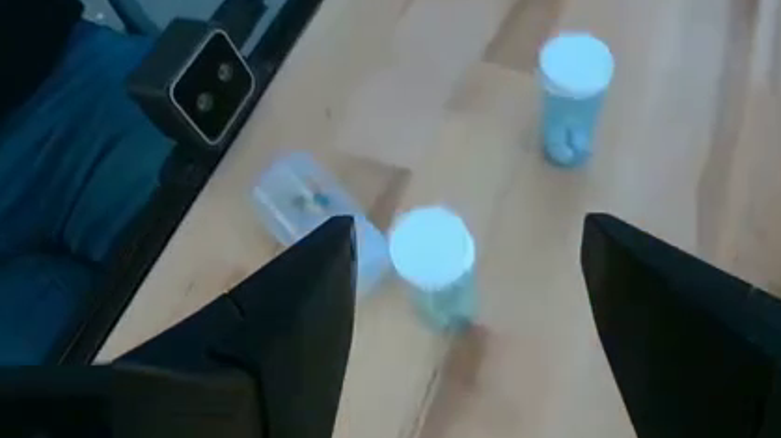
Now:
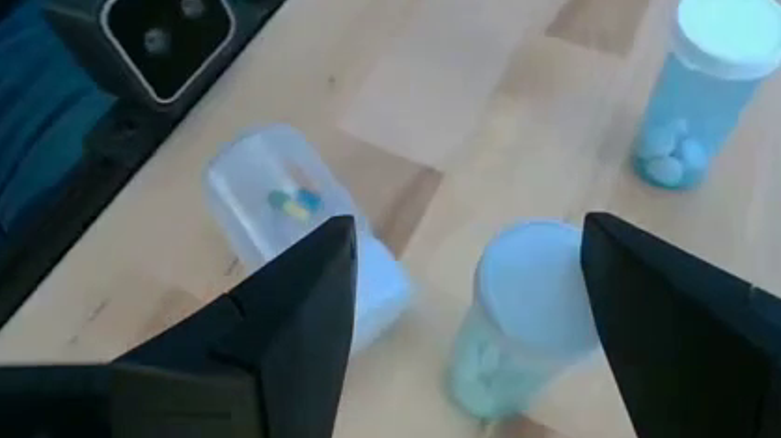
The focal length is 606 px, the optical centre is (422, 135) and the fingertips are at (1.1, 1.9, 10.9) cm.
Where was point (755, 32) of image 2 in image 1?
[591, 67]
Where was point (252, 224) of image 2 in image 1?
[286, 220]
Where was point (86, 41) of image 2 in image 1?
[160, 110]
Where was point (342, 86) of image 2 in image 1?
[336, 117]
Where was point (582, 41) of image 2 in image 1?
[506, 64]
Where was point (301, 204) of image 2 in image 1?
[316, 203]
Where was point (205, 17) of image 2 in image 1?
[234, 79]
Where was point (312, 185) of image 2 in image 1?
[322, 190]
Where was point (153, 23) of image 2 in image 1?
[202, 89]
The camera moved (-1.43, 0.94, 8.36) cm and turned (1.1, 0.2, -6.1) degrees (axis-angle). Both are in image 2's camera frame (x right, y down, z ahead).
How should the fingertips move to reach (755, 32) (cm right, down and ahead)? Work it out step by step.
In image 1: (591, 67)
Lens distortion: small
Corrected for the turn = (591, 67) rotated by (-1.1, -0.2, 6.1) degrees = (594, 97)
Shift in x = 594 - 755 = -161 px
Pixels from centre = 594 - 422 = 172 px
Depth = (focal length · move right - pixels from centre · move ahead) / shift = (606 · (-1.43) - 172 · 8.36) / (-161) = (-866.58 - 1437.92) / (-161) = -2304.5 / (-161) = 14.3 cm
Right of the camera = (x - centre x) · depth / focal length = (755 - 422) · 14.3 / 606 = 7.9 cm
Down from the camera = (y - centre y) · depth / focal length = (32 - 135) · 14.3 / 606 = -2.4 cm
Offset = (right, down, depth) - fingertips = (7.9, -2.4, 14.3) - (1.1, 1.9, 10.9) = (6.8, -4.3, 3.4) cm
Between the fingers? no
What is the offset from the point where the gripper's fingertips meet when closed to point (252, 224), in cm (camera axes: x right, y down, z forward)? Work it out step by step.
In image 1: (286, 220)
Lens distortion: small
Corrected for the turn = (286, 220) rotated by (-1.1, -0.2, 6.1) degrees = (275, 217)
Shift in x = 275 - 252 = 23 px
Pixels from centre = 275 - 422 = -147 px
Depth = (focal length · move right - pixels from centre · move ahead) / shift = (606 · (-1.43) - (-147) · 8.36) / 23 = (-866.58 - (-1228.92)) / 23 = 362.34 / 23 = 15.8 cm
Right of the camera = (x - centre x) · depth / focal length = (252 - 422) · 15.8 / 606 = -4.4 cm
Down from the camera = (y - centre y) · depth / focal length = (224 - 135) · 15.8 / 606 = 2.3 cm
Offset = (right, down, depth) - fingertips = (-4.4, 2.3, 15.8) - (1.1, 1.9, 10.9) = (-5.5, 0.4, 4.9) cm
Between the fingers? no
